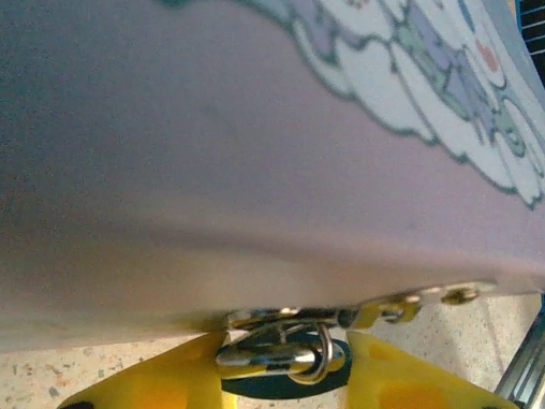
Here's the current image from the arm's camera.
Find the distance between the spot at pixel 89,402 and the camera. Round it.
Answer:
6 cm
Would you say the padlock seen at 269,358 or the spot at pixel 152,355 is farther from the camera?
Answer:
The spot at pixel 152,355
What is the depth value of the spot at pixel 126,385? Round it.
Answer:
7 cm
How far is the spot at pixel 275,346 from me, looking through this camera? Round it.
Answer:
7 cm
